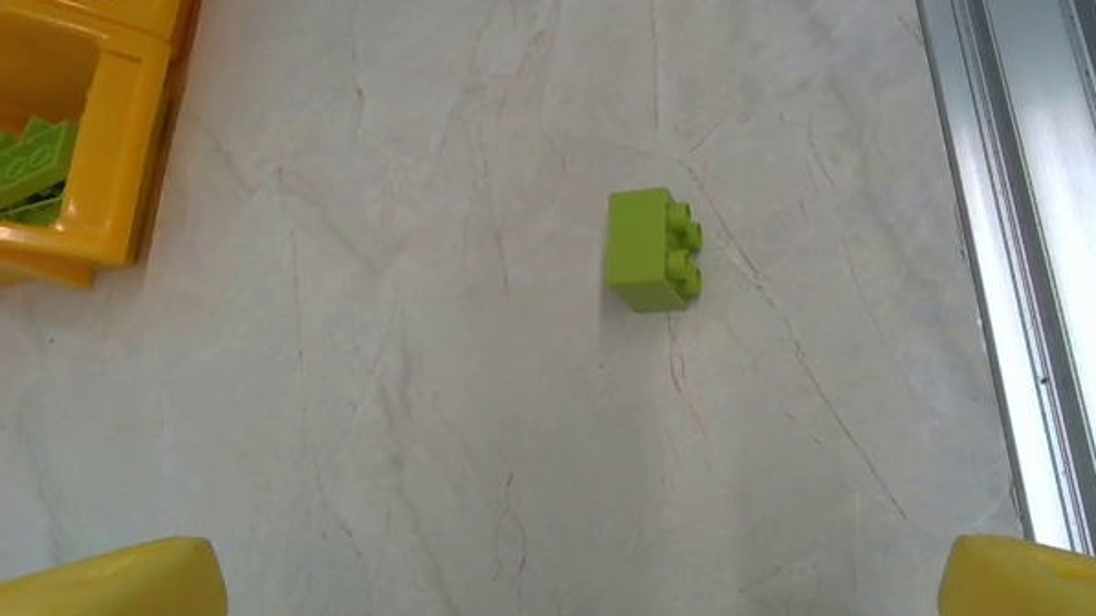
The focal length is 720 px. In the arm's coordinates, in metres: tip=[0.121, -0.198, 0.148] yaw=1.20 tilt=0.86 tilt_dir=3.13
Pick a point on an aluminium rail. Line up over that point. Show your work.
Aluminium rail: pixel (1027, 230)
Where the gripper would land: (757, 562)
Offset right in the image ~ 0.089 m
Offset up in the image ~ 0.092 m
Image right, in the arm's axes = (cos(yaw), sin(yaw)) = (cos(1.20), sin(1.20)) = (0.362, 0.932)
Image up, in the arm's axes = (-sin(yaw), cos(yaw)) = (-0.932, 0.362)
Move = offset right * image right + offset up * image up = 0.089 * (0.362, 0.932) + 0.092 * (-0.932, 0.362) = (-0.054, 0.116) m
New position = tip + move = (0.121, -0.198) + (-0.054, 0.116) = (0.067, -0.082) m
Length of the move = sqrt((-0.054)**2 + 0.116**2) = 0.128 m
Lined up to begin with (within 0.02 m)? 0.128 >= 0.02, so no
